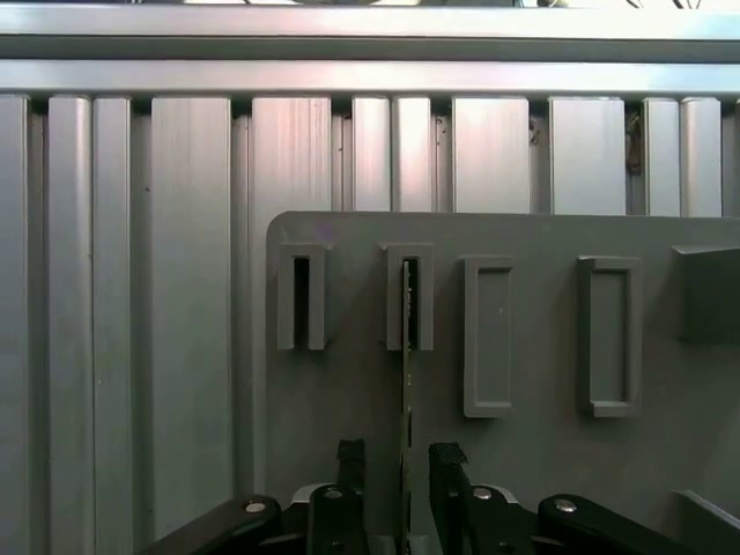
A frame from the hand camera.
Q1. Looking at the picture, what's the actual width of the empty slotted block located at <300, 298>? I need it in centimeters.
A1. Looks like 1.6 centimeters.

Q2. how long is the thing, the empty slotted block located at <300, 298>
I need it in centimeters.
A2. I'd say 3.4 centimeters.

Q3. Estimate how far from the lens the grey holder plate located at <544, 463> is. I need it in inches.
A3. Around 6.9 inches.

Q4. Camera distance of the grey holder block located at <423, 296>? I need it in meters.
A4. It's about 0.154 meters away.

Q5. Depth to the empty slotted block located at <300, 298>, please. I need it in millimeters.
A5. About 156 millimeters.

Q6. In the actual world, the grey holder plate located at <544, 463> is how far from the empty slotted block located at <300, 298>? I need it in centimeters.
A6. Somewhere around 11.3 centimeters.

